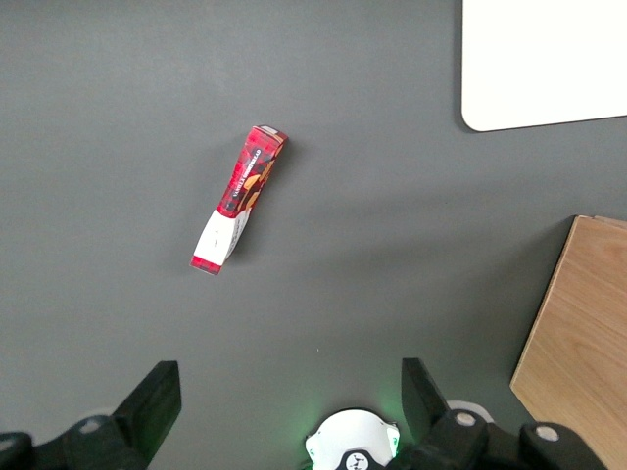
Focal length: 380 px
Please tell me the depth of point <456, 297> as seen from the camera. Reply in plain English. Point <456, 297> sits 68.2 centimetres from the camera.
What distance is there between point <52, 190> and point <34, 184>? Reply in plain English. The distance separating point <52, 190> and point <34, 184> is roughly 2.7 centimetres.
Which one is more distant from the lens: point <458, 340> or point <52, 190>? Reply in plain English. Looking at point <458, 340> and point <52, 190>, the one further back is point <458, 340>.
Is point <216, 265> or is point <204, 399> the farther one from the camera? Reply in plain English. Given point <216, 265> and point <204, 399>, the farther one from the lens is point <204, 399>.
Say the depth of point <544, 59>. Reply in plain English. From where the picture was taken, point <544, 59> is about 55.8 centimetres away.
